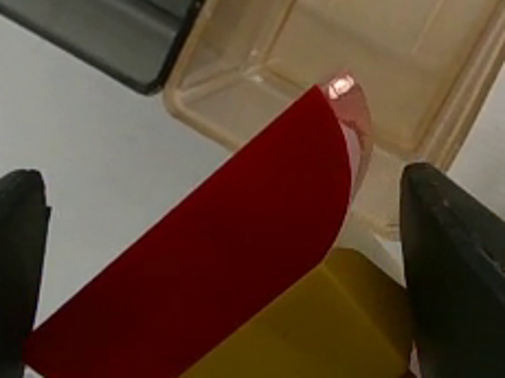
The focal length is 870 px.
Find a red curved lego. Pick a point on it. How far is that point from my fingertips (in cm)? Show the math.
Where the fingertips would meet: pixel (224, 185), depth ≈ 14.9 cm
Red curved lego: pixel (262, 220), depth ≈ 12.3 cm
Forward = object depth - fingertip depth = 12.3 - 14.9 = -2.6 cm
Right of the fingertips ≈ 0.6 cm
Down from the fingertips ≈ 0.2 cm
Distance = √(forward² + right² + down²) = √((-2.6)² + 0.6² + 0.2²) = 2.7 cm
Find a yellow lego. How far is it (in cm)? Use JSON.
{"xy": [321, 357], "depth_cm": 12.5}
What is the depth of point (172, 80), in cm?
24.7
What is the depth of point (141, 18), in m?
0.32
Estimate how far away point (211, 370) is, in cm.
12.7
